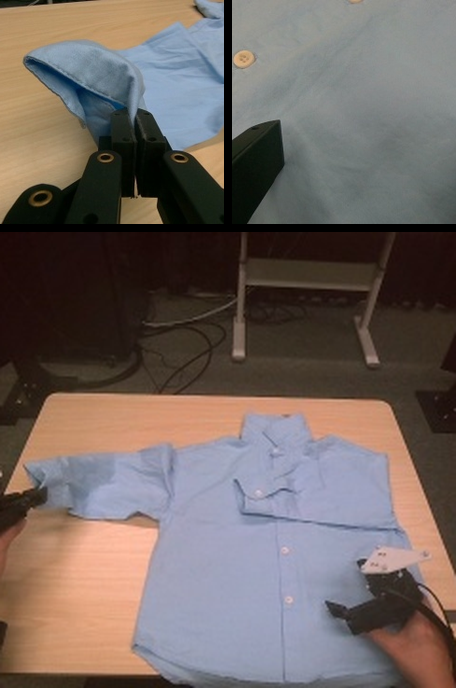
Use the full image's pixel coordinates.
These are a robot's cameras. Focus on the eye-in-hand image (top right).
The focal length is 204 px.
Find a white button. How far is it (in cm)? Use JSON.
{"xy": [243, 58], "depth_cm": 12.0}
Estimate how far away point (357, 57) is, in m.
0.121
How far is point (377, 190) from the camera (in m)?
0.087
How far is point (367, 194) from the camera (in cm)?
8.7
